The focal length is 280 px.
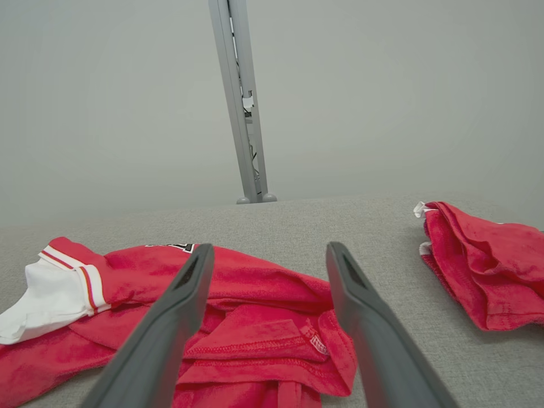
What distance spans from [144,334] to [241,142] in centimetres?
67.0

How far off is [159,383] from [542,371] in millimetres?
271

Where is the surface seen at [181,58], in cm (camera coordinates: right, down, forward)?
(-19.8, -31.5, 62.3)

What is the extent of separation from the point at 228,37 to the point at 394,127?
42.2 cm

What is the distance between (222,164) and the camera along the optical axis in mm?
732

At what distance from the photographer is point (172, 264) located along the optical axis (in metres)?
0.261

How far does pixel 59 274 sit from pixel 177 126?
488 mm

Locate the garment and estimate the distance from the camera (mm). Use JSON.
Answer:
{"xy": [243, 323], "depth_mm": 201}

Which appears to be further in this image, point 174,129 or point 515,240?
point 174,129

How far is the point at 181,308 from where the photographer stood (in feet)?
0.244

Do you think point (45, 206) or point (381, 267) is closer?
point (381, 267)

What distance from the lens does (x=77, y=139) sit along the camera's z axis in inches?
27.83

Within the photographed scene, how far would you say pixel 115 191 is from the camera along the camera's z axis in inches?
30.38

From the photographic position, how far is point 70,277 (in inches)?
10.61

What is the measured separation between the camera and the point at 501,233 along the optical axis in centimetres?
26.1

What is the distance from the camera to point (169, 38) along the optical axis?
60.6 cm

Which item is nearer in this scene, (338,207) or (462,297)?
(462,297)

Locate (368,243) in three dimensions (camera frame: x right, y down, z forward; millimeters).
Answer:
(115, 47, 334)
